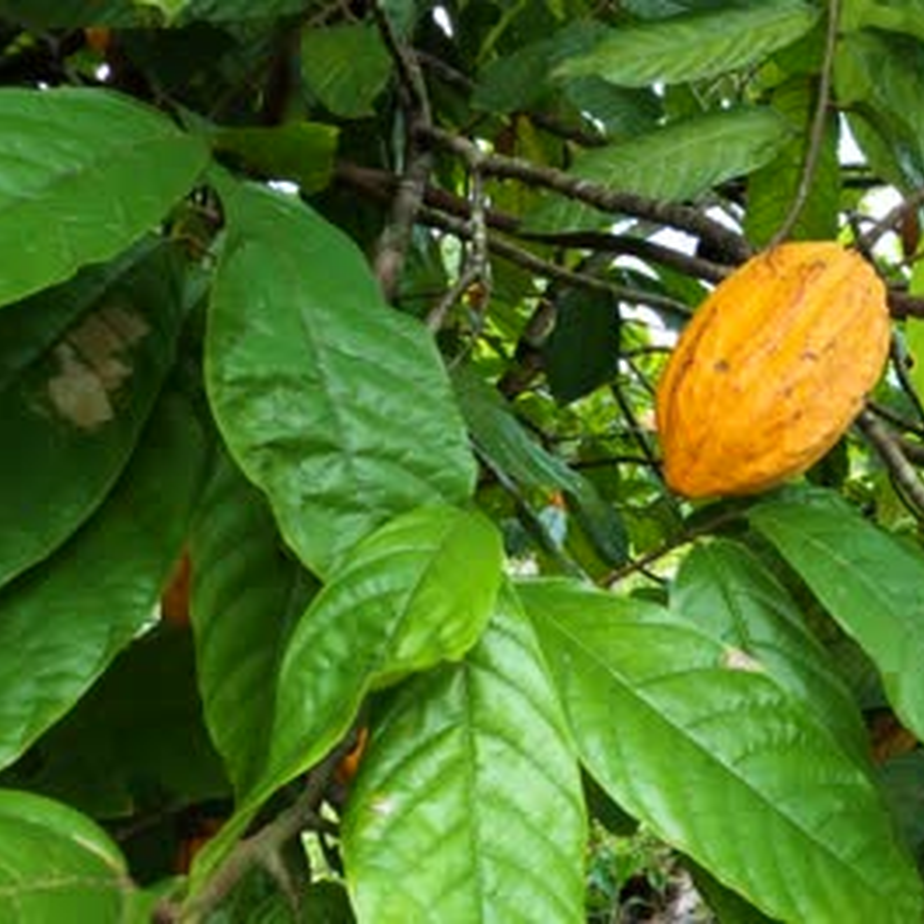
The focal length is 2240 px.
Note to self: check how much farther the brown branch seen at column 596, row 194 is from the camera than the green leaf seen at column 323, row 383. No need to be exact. I'd say 32 cm.
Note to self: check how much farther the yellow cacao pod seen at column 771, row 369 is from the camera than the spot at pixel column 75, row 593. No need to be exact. I'd say 20 cm.
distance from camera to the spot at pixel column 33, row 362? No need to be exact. Somewhere near 106 cm.
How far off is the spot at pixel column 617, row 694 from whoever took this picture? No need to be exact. Approximately 97 cm.
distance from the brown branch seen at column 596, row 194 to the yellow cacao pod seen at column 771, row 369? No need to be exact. The distance is about 18 cm.
